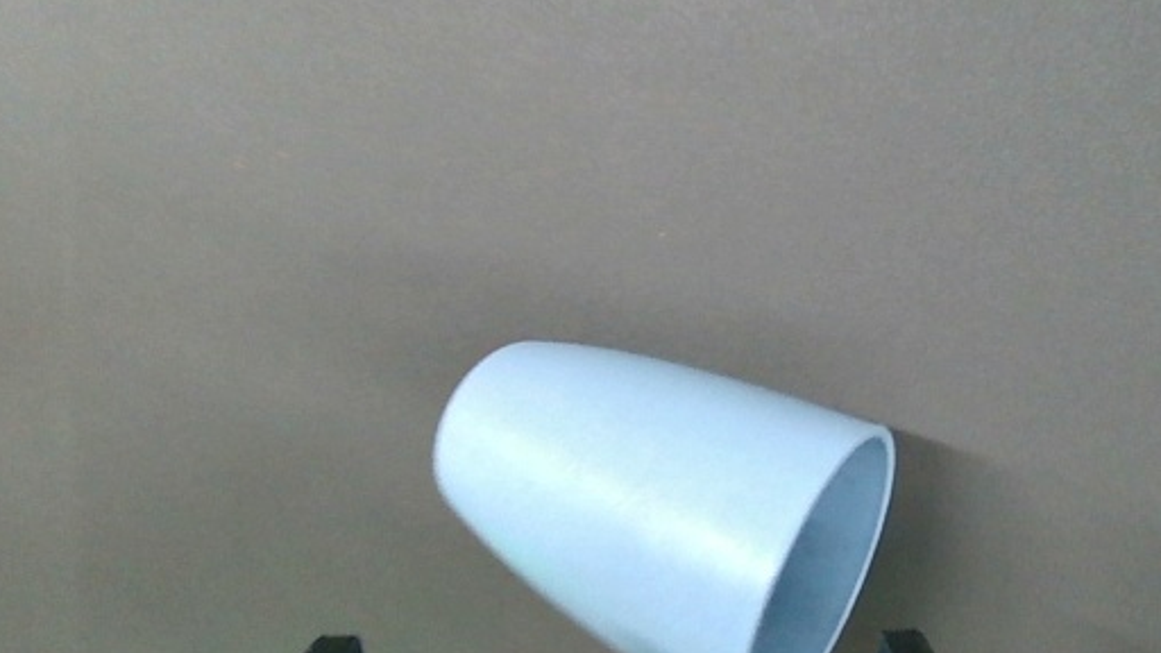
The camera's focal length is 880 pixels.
More than 0.047m wide: is that true of the cup at pixel [697, 513]? Answer in JSON.
=> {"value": true}
From this vantage point, how far off is the cup at pixel [697, 513]? (Unit: m) Roughly is fine. Answer in JSON.
=> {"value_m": 0.18}
How long is the cup at pixel [697, 513] at its longest point? (Unit: m) Roughly is fine. Answer in JSON.
=> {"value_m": 0.11}
